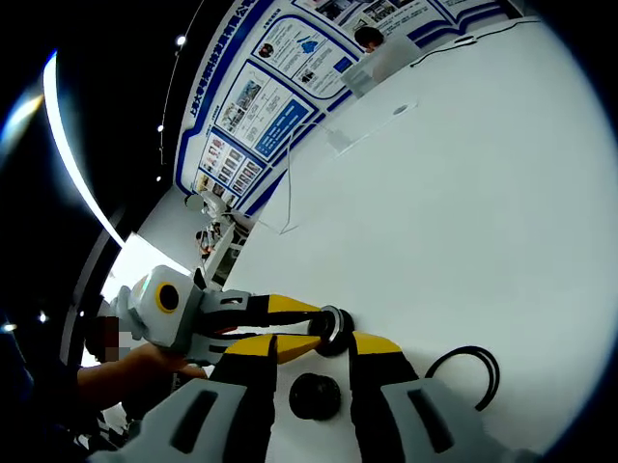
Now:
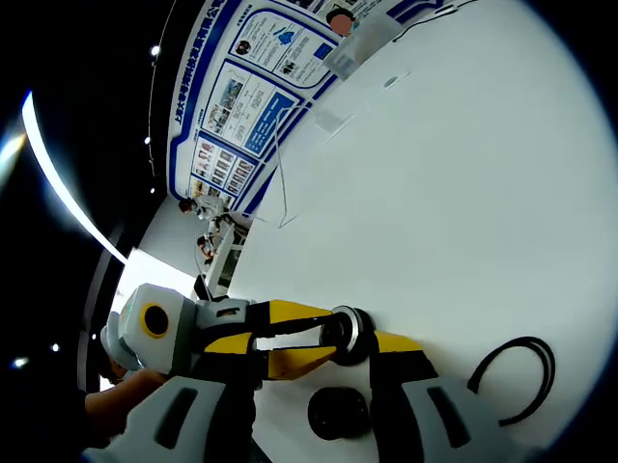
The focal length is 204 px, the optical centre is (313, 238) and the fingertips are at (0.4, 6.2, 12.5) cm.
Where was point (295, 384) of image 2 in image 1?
[282, 367]
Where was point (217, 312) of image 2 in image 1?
[222, 299]
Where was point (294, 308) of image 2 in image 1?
[289, 302]
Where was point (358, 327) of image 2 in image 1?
[339, 324]
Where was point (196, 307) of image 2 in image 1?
[203, 293]
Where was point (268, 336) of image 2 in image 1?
[265, 326]
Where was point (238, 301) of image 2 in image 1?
[241, 292]
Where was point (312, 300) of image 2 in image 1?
[304, 297]
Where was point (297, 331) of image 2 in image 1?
[289, 323]
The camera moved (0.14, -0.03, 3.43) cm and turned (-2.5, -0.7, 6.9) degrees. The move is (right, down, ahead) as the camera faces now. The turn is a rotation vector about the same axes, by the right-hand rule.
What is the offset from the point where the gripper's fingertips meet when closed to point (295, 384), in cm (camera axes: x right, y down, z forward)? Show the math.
Same point in image 1: (282, 367)
Lens distortion: too large to triangulate
Estimated depth ≈ 16.2 cm
Right of the camera ≈ -1.7 cm
Down from the camera ≈ 14.2 cm
From the fingertips = (right, down, depth) - fingertips = (-1.7, 14.2, 16.2) - (0.4, 6.2, 12.5) = (-2.1, 8.0, 3.7) cm
Is that point where the fingertips would close? no
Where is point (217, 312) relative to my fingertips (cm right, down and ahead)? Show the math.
Same point in image 1: (222, 299)
Lens distortion: too large to triangulate
Estimated depth ≈ 15.5 cm
Right of the camera ≈ -8.2 cm
Down from the camera ≈ 6.3 cm
From the fingertips = (right, down, depth) - fingertips = (-8.2, 6.3, 15.5) - (0.4, 6.2, 12.5) = (-8.6, 0.1, 3.0) cm
Is that point where the fingertips would close? no
